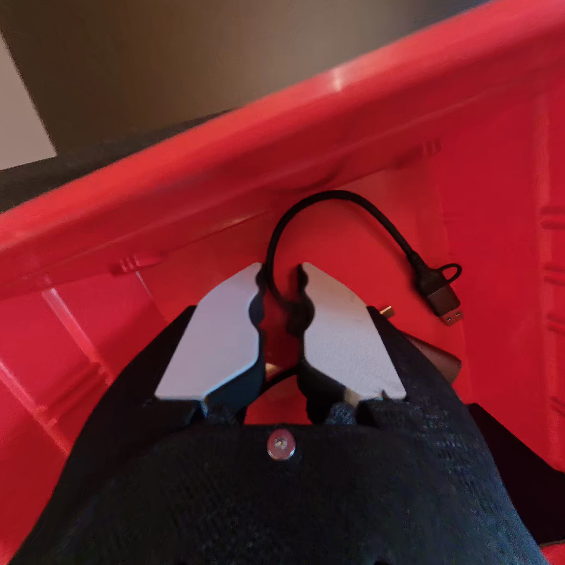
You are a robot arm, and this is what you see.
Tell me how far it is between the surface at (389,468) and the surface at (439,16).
Approximately 18.6 cm
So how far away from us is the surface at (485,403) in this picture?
Approximately 16.4 cm
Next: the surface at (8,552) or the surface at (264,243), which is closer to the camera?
The surface at (8,552)
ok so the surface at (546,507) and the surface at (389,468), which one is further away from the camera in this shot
The surface at (546,507)
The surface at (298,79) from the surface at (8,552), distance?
Approximately 20.9 cm
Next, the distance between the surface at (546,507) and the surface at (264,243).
Approximately 19.4 cm
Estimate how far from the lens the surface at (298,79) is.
Approximately 12.1 cm
